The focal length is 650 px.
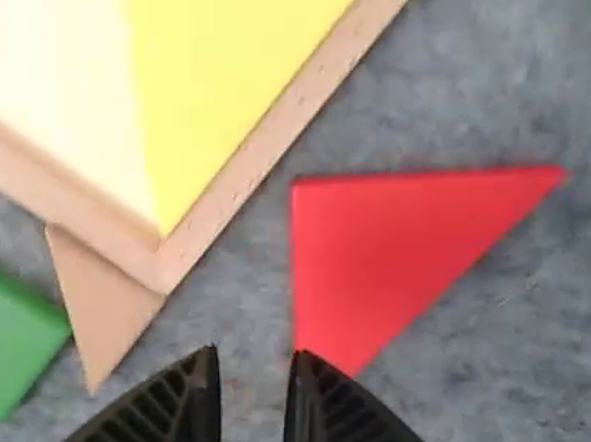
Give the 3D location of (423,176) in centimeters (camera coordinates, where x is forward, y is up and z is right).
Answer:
(16.5, 1.1, 3.1)

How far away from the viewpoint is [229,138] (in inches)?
6.16

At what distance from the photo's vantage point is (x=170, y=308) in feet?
0.57

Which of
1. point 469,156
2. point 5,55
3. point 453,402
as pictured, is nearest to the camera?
point 5,55

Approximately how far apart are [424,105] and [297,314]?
0.203 ft

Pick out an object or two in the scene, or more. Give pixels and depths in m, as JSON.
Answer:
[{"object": "small tan triangle", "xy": [95, 317], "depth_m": 0.164}, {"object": "red triangle", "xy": [391, 252], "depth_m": 0.169}, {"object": "big yellow triangle", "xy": [219, 22], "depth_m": 0.149}, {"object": "square wooden tray", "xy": [276, 123], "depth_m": 0.155}]

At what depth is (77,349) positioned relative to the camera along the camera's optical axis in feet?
0.57

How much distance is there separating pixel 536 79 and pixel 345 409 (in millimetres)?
99

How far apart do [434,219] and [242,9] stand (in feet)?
0.23

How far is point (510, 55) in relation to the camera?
0.16 m

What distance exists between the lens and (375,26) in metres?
0.15

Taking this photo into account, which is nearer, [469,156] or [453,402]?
[469,156]

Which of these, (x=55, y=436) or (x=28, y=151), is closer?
(x=28, y=151)

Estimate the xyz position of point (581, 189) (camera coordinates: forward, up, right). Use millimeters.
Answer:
(174, 8, 73)

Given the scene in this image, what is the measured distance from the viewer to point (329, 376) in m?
0.12

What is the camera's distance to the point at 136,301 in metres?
0.17

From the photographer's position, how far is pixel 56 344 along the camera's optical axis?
166mm
